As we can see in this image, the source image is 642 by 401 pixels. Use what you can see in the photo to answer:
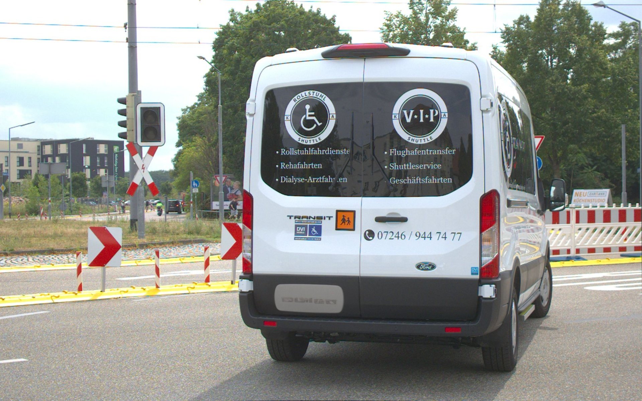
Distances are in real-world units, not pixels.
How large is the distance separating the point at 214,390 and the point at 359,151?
6.58 ft

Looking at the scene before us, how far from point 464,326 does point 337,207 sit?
1.22m

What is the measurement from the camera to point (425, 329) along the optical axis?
25.8 ft

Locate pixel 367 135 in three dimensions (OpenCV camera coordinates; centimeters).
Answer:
(34, -43, 803)

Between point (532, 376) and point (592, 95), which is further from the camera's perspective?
point (592, 95)

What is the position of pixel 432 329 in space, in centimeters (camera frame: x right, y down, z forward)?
(79, 93, 800)

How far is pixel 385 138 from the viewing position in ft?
26.2

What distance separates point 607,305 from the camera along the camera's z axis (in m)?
14.1

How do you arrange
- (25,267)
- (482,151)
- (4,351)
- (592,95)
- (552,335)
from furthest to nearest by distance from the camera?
1. (592,95)
2. (25,267)
3. (552,335)
4. (4,351)
5. (482,151)

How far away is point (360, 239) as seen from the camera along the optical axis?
8.03 meters

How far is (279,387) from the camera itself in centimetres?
835

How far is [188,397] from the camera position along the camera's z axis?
25.9ft

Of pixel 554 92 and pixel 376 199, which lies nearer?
pixel 376 199

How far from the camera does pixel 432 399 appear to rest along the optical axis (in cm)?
798

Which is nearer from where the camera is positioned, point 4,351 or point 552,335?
point 4,351

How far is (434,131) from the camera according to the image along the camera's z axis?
810cm

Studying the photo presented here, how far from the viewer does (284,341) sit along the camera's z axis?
878cm

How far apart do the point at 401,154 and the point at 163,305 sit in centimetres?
638

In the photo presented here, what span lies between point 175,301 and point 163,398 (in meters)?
6.02

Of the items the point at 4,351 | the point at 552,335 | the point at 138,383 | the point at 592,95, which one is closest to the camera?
the point at 138,383

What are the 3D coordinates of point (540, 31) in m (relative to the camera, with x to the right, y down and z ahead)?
(11.23, -8.33, 58.17)

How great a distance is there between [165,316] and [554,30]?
4655 centimetres

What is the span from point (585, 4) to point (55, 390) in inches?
2078
